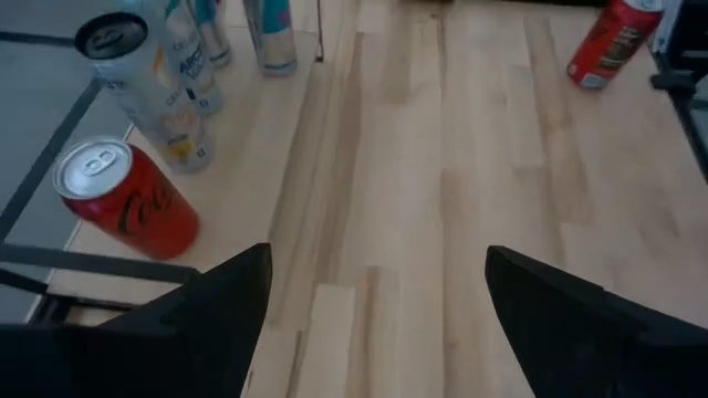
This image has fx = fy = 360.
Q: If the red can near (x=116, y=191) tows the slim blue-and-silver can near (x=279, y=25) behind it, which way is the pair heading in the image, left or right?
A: left
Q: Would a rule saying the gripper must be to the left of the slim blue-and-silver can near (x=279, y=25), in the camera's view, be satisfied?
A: no
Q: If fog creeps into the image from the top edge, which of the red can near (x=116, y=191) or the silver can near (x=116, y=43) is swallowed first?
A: the silver can
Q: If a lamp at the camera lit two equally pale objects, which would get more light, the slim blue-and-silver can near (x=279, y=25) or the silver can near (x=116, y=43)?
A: the silver can
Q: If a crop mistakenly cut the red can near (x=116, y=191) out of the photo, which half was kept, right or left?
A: right
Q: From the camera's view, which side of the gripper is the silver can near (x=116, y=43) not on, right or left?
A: right
